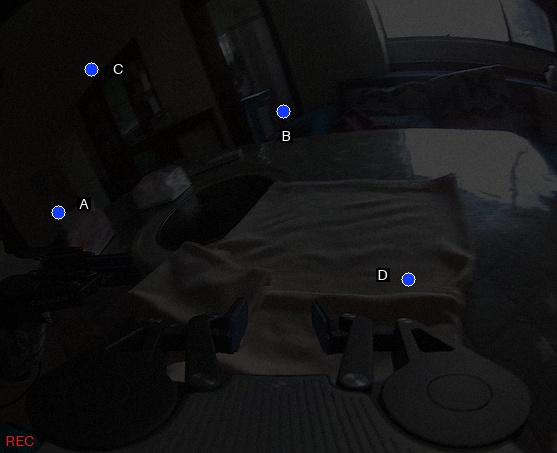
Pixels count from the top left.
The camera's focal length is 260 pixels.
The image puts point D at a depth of 0.2 metres.
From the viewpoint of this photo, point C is 2.4 metres away.
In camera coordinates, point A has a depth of 3.1 metres.
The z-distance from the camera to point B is 4.2 metres.
